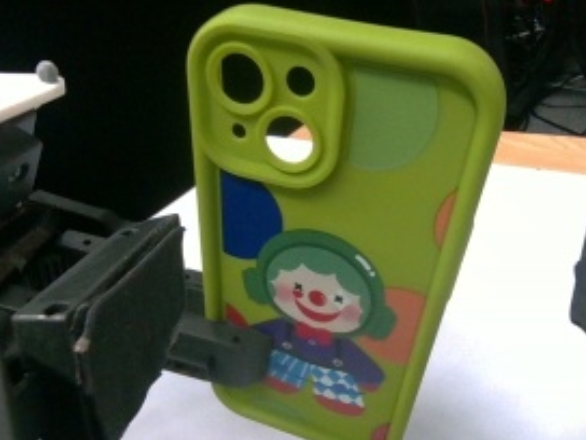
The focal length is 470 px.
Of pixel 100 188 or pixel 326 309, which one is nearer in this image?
pixel 326 309

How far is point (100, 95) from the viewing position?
1.145 metres

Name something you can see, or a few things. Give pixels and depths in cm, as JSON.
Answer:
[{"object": "case", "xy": [350, 227], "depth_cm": 12.3}]

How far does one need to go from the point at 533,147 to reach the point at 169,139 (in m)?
1.020

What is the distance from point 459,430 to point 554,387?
5.8 cm

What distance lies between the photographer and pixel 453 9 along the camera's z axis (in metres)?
1.470

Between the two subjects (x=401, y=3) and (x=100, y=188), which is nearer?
(x=100, y=188)

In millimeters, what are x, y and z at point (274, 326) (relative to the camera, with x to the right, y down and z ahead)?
(-6, 35, 153)

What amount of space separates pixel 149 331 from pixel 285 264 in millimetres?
63

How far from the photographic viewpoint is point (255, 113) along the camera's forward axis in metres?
0.115

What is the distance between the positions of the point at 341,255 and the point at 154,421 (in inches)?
10.66

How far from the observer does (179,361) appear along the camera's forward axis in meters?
0.162

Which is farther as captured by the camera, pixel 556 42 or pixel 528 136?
pixel 556 42

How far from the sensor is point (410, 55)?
0.311 feet

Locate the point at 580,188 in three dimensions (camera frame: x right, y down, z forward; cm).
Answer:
(24.0, -2.6, 37.0)

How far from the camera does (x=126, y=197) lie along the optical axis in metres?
1.245

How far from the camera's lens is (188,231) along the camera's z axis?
54.0cm

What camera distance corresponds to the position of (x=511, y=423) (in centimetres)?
24.3
